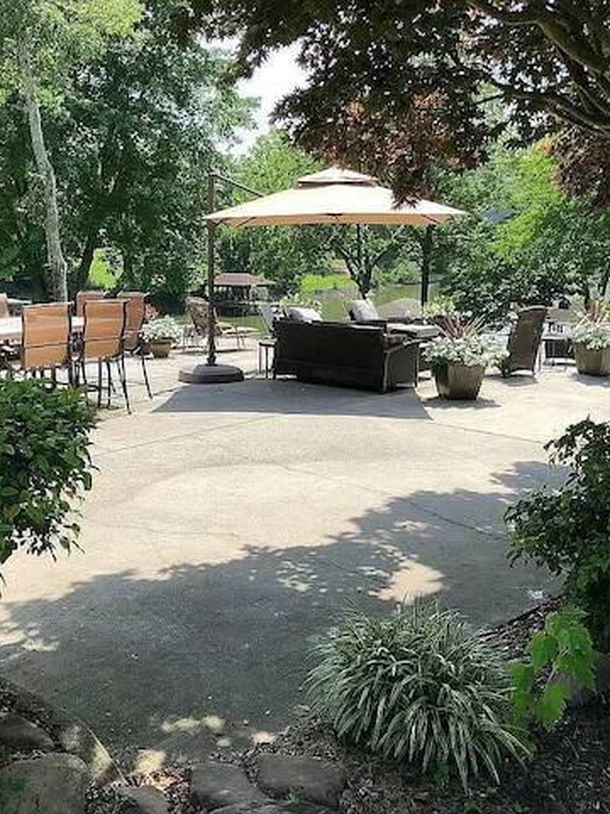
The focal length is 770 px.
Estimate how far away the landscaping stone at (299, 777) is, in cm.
209.2
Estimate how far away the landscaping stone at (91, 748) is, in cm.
220.3
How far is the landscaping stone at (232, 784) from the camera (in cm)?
208.2
